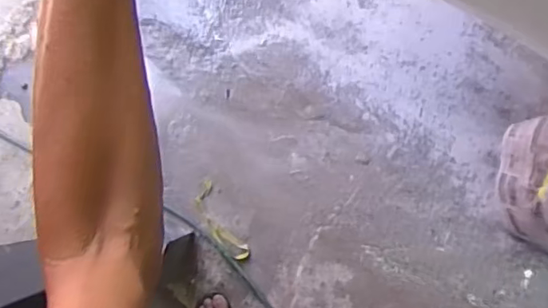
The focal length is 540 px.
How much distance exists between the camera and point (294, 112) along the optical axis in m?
1.336

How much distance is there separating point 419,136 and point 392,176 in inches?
4.78

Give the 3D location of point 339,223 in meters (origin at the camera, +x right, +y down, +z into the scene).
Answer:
(0.157, 0.166, 1.310)

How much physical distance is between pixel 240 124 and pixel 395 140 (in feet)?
1.240

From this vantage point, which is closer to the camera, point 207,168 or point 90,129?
point 90,129

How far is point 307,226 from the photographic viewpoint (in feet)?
4.300

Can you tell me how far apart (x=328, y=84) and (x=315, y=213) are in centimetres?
31.5

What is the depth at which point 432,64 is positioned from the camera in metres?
1.342

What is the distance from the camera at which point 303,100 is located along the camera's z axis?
133.8cm

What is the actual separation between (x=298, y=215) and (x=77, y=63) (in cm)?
103.1

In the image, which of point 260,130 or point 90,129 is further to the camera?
point 260,130

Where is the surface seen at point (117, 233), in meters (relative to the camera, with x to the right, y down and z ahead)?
(-0.097, 0.049, 0.335)

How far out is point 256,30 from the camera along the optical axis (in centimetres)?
136.0

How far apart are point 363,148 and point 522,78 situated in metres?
0.417

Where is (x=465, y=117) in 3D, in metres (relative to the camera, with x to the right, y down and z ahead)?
(0.467, -0.089, 1.330)

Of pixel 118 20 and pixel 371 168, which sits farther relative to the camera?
pixel 371 168

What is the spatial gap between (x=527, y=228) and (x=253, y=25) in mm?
789

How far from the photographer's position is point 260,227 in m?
1.314

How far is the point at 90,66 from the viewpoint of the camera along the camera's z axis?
327mm

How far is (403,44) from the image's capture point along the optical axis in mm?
1348

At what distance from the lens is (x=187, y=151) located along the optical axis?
1.316 m
